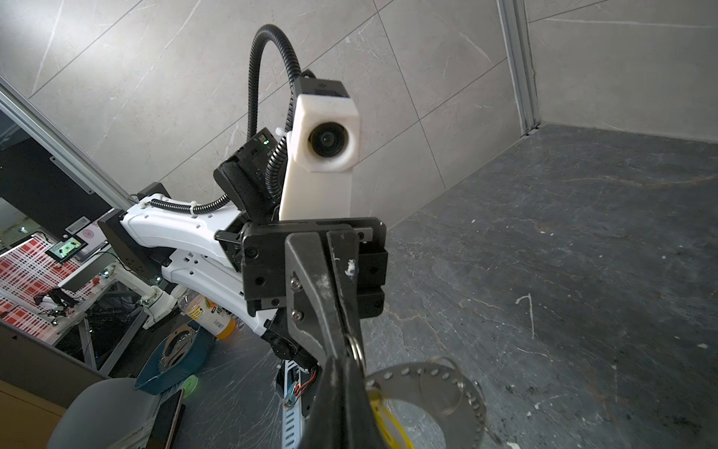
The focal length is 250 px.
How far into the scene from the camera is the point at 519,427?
29.2cm

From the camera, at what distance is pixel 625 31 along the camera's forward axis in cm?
45.2

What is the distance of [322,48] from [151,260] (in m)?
0.538

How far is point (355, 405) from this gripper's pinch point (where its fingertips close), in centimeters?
2.7

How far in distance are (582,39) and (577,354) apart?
58.6cm

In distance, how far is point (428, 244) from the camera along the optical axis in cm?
58.7

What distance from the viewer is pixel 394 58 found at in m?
0.621

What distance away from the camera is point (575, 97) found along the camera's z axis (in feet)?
1.937

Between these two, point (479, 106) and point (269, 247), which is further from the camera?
point (479, 106)

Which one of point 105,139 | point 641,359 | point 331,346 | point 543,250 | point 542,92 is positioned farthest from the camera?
point 542,92

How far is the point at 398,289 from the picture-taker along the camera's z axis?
1.764ft

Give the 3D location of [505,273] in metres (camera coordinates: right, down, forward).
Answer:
(0.281, 0.079, 0.433)

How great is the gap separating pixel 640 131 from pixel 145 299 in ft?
5.558

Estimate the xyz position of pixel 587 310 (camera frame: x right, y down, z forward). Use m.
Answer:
(0.327, 0.107, 0.336)

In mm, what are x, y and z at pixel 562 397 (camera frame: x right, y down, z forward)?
(255, 187, 291)

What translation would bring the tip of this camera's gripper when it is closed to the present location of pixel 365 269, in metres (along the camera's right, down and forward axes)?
(0.017, -0.020, 0.091)

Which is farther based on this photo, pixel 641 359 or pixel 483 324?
pixel 483 324

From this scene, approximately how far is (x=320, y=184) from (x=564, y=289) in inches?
16.28

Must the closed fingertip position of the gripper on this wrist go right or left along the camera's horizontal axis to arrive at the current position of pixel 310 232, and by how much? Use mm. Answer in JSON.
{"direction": "left", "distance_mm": 19}

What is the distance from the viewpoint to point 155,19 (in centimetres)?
51.2

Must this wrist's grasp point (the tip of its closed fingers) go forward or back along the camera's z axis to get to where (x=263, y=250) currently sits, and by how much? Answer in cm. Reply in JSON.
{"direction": "forward", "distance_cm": 6.3}

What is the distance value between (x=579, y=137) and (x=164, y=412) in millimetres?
1154

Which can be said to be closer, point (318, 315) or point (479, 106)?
point (318, 315)

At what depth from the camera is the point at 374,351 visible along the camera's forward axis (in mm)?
464

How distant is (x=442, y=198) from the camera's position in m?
0.682

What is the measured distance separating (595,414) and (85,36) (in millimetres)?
984

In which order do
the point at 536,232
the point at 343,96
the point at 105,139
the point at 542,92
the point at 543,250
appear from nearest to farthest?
the point at 343,96
the point at 543,250
the point at 536,232
the point at 105,139
the point at 542,92
